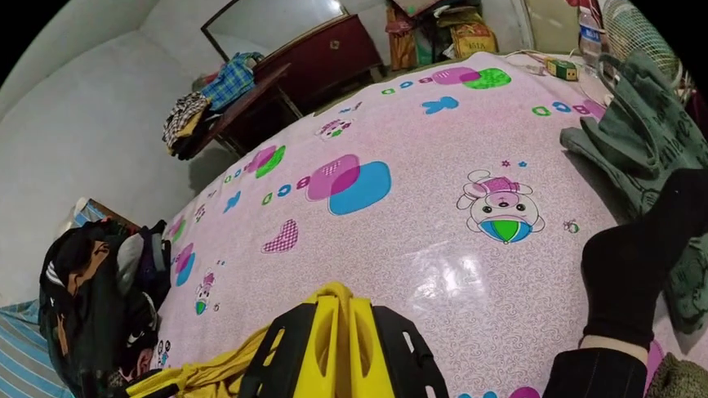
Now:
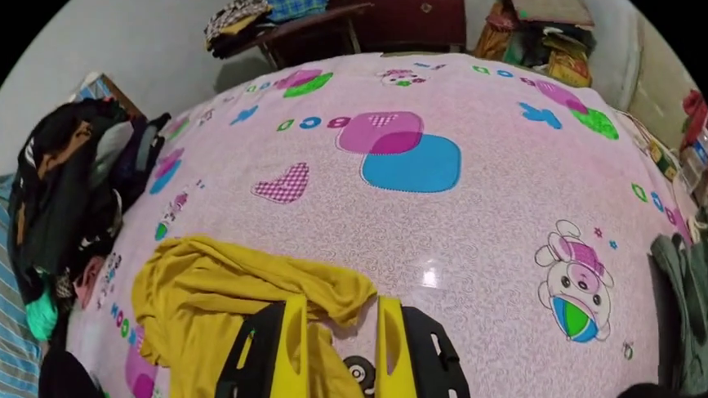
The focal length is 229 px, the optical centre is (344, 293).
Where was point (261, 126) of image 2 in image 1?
[250, 205]
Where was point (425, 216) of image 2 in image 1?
[377, 218]
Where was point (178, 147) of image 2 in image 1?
[187, 243]
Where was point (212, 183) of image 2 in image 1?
[230, 258]
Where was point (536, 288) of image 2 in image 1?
[464, 224]
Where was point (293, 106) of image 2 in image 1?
[267, 182]
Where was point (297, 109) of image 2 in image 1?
[271, 183]
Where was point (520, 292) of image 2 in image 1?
[454, 232]
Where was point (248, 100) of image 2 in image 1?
[230, 188]
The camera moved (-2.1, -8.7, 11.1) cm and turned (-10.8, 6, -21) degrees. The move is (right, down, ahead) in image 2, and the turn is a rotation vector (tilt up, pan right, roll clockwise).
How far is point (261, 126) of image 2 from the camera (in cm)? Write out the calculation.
Match in image 1: (250, 205)
Lens distortion: too large to triangulate
Estimated depth ~ 43.7 cm
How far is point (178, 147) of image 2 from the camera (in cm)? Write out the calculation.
Match in image 1: (187, 243)
Lens distortion: too large to triangulate
Estimated depth ~ 59.9 cm
